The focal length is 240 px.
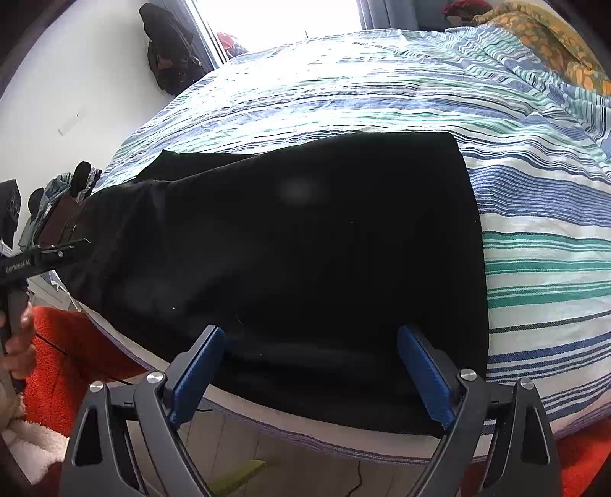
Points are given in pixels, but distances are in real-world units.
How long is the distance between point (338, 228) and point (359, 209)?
15mm

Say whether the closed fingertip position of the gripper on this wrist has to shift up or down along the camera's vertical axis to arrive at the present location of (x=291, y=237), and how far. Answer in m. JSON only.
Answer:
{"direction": "up", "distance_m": 0.050}

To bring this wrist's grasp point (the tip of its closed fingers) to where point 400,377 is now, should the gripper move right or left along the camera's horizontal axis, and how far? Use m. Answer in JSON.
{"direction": "right", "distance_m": 0.042}

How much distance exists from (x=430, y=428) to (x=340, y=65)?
0.707 metres

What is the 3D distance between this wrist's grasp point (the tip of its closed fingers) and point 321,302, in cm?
2.1

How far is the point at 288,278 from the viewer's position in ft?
0.405

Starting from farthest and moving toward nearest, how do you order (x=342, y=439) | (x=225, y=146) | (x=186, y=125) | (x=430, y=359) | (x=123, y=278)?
(x=186, y=125), (x=225, y=146), (x=123, y=278), (x=342, y=439), (x=430, y=359)

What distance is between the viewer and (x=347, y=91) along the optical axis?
303 mm

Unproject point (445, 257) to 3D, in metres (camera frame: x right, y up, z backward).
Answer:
(0.070, 0.003, -0.106)

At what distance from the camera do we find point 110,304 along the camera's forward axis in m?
0.162

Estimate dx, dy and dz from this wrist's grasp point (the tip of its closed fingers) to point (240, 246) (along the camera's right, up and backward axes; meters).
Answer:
(-0.042, 0.047, -0.008)

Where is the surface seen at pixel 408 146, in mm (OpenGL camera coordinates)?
(59, 69, -117)

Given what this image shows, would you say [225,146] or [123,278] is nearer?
[123,278]

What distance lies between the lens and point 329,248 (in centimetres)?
12.1

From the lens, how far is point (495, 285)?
3.97 inches

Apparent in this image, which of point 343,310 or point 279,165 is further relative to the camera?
point 279,165

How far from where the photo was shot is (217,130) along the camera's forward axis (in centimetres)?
33.6

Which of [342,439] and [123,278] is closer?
[342,439]

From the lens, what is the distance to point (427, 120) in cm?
20.6

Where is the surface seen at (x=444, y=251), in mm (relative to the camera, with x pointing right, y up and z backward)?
(70, 6, -107)

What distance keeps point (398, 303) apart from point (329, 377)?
0.050 meters

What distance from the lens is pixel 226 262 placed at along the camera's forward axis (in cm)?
13.8

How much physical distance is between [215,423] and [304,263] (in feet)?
2.332

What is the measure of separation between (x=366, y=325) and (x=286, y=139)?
0.687 ft

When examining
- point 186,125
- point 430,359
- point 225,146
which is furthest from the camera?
point 186,125

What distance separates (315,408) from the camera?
4.13 inches

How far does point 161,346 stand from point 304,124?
0.268 metres
